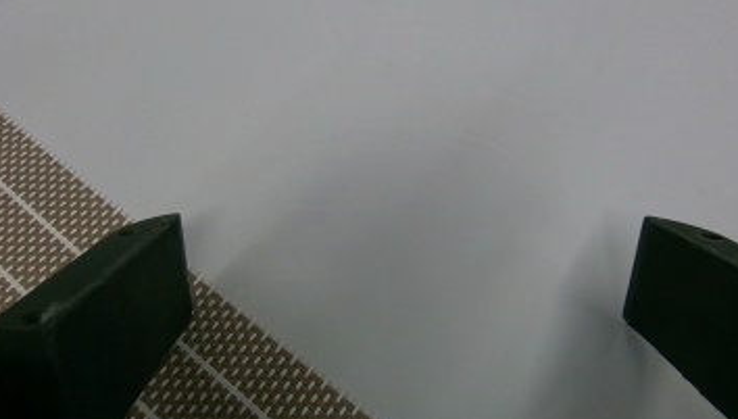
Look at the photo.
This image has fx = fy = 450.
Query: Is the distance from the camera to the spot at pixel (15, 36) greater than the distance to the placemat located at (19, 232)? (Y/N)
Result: Y
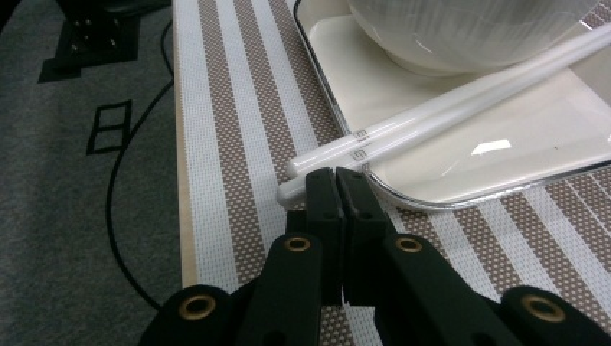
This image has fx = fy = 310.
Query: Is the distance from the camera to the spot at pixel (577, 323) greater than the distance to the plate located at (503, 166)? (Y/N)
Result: N
